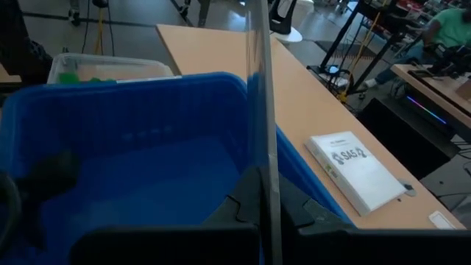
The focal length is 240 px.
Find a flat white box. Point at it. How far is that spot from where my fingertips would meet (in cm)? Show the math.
Where the fingertips would meet: pixel (260, 174), depth ≈ 10.9 cm
Flat white box: pixel (355, 171), depth ≈ 76.8 cm
Ahead = object depth − fingertip depth = 76.8 − 10.9 = 65.9 cm
Right of the fingertips ≈ 36.9 cm
Down from the fingertips ≈ 10.1 cm
Distance = √(ahead² + right² + down²) = √(65.9² + 36.9² + 10.1²) = 76.2 cm
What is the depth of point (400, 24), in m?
2.03
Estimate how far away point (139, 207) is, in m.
0.40
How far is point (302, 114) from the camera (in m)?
0.98
